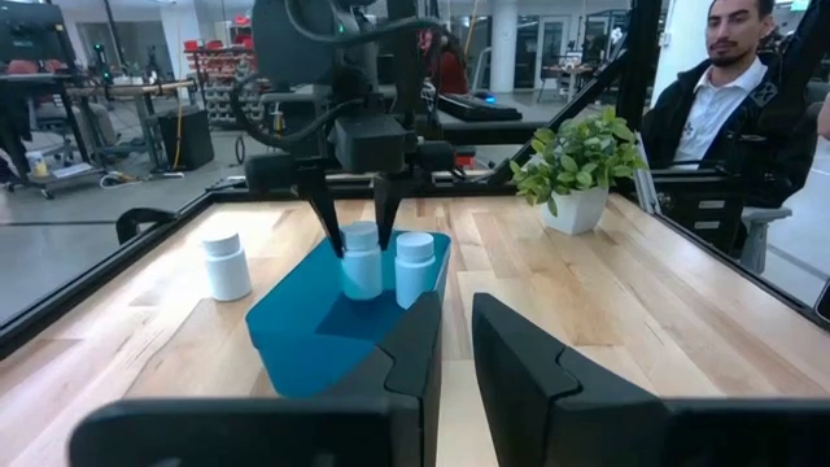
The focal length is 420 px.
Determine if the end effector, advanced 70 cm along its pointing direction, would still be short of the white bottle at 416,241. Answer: no
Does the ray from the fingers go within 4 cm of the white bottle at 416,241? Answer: no
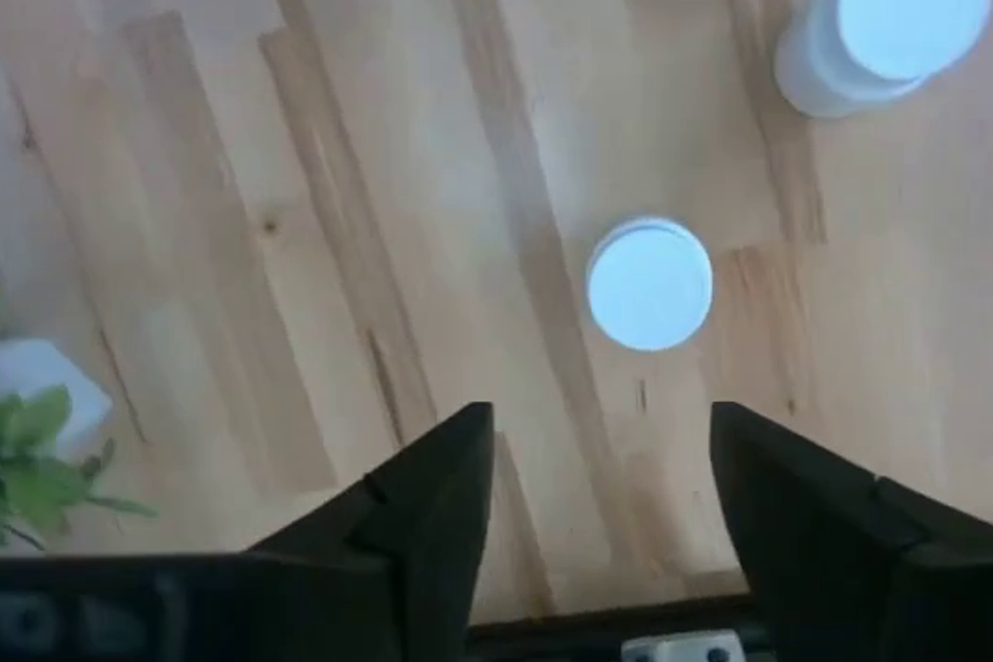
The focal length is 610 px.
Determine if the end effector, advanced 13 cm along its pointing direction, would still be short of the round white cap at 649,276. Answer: no
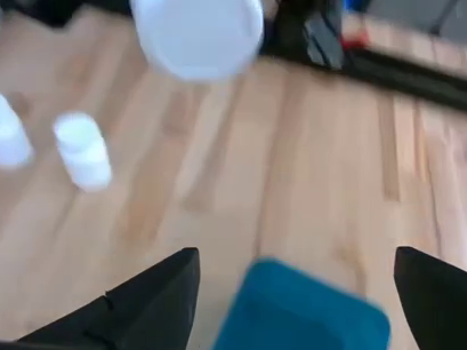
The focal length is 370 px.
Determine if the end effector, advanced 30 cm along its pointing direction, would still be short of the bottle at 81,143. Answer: no
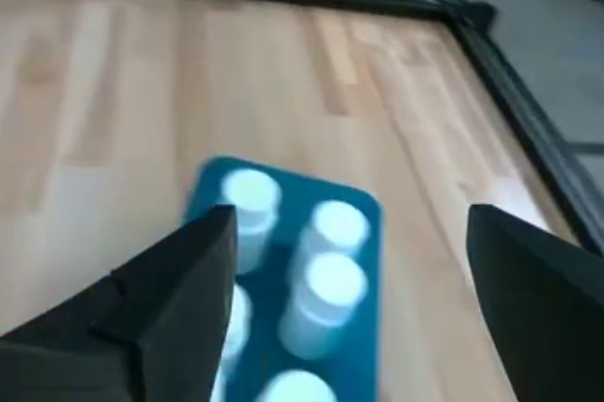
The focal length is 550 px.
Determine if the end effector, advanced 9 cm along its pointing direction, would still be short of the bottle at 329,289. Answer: yes
